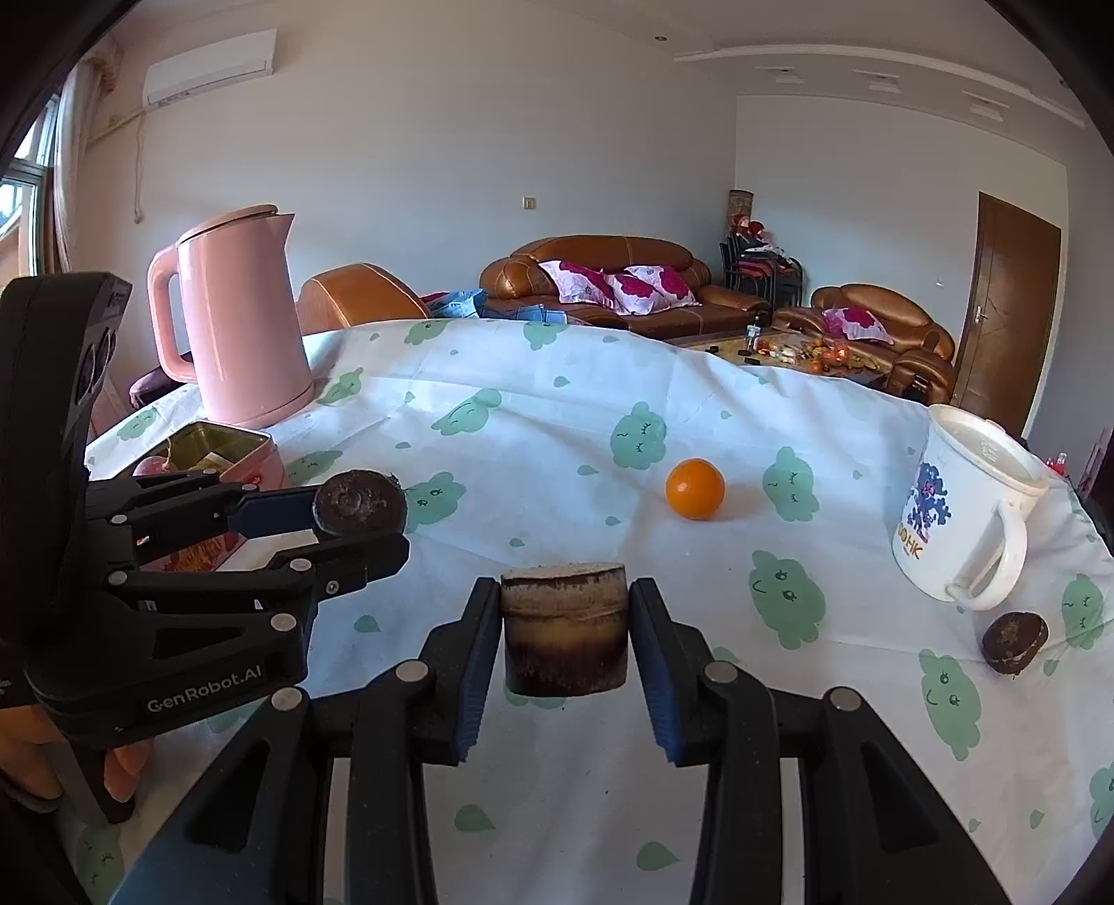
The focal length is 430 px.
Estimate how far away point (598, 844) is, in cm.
10.3
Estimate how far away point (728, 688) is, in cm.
7.0
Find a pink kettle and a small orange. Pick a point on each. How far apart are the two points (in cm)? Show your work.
Pink kettle: at (249, 369), depth ≈ 33.5 cm
Small orange: at (694, 485), depth ≈ 24.1 cm
Offset in the image plane ≈ 40.8 cm
Depth offset = 33.5 - 24.1 = 9.4 cm
Total distance = √(offset in the image plane² + depth offset²) = √(40.8² + 9.4²) = 41.9 cm
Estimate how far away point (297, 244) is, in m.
1.777
